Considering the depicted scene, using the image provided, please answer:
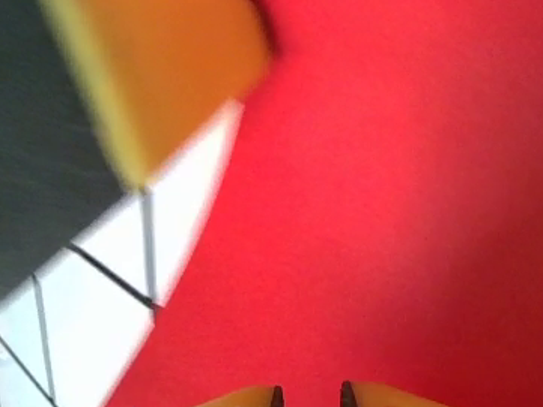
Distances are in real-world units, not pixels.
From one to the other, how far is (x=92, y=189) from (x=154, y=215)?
0.073 metres

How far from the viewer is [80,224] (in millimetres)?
100

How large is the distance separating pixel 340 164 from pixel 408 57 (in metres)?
0.025

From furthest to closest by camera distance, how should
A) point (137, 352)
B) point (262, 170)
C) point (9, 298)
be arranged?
point (137, 352) > point (262, 170) > point (9, 298)

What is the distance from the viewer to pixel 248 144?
0.130 metres

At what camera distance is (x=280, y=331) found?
13.5 centimetres

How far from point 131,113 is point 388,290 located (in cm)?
5.4

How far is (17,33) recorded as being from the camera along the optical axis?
8.9cm

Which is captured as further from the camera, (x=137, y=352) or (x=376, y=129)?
(x=137, y=352)

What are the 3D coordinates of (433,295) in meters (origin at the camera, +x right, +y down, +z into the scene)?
(0.028, 0.015, 0.099)

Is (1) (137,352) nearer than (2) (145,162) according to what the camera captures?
No

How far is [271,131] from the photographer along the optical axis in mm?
123

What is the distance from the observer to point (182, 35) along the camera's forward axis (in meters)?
0.101

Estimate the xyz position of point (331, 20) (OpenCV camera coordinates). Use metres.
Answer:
(0.011, -0.032, 0.103)

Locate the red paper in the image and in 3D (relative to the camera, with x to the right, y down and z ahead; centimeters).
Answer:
(498, 129), at (3.3, -1.1, 8.4)

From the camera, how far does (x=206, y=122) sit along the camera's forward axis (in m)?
0.106

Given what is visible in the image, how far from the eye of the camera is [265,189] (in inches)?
5.03
